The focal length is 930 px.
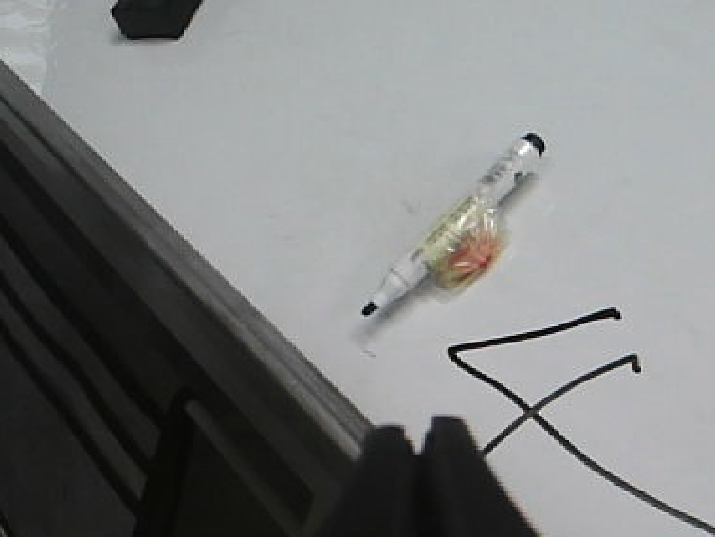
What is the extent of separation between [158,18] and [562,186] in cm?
35.1

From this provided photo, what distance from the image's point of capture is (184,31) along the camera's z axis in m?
0.69

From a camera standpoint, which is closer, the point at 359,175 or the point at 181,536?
the point at 359,175

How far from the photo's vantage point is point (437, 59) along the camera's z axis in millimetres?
571

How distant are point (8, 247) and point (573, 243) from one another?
551 millimetres

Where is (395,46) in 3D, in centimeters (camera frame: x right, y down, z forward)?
(2.4, -14.2, 59.2)

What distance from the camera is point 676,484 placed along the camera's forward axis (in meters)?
0.38

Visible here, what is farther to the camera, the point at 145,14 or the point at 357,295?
the point at 145,14

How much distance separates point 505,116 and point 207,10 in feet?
0.91

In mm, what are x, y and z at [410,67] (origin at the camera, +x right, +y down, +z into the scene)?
(33, -126, 575)

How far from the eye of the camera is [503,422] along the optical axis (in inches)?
16.52

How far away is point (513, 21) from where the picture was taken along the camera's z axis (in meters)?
0.56

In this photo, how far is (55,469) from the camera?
79.8 centimetres

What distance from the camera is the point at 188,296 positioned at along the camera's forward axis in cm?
53.7

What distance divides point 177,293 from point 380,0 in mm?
238

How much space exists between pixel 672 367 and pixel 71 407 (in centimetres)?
51.1

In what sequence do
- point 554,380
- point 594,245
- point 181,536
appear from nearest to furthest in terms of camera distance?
point 554,380, point 594,245, point 181,536

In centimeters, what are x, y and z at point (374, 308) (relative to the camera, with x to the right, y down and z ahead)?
(0.9, 2.0, 47.8)

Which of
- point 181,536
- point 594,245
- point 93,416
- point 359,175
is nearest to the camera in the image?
point 594,245

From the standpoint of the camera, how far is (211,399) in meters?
0.62

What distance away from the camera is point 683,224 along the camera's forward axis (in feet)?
1.45

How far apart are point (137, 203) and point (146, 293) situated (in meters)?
0.06

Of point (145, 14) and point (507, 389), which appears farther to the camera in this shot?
point (145, 14)
